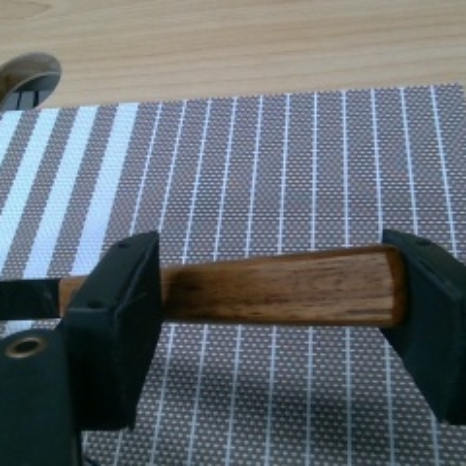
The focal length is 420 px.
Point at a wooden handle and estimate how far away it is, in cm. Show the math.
Pixel: (338, 286)
Endpoints: (283, 257), (283, 323)
Size in the image = 323 − 257 = 66 px
Actual size ≈ 1.4 cm
Depth = focal length × actual size ÷ size in the image = 420 × 1.4 ÷ 66 = 8.9 cm
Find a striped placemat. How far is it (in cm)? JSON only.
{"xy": [0, 195], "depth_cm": 20.4}
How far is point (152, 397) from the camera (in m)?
0.149
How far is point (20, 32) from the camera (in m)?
0.263
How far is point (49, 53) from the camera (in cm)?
24.9
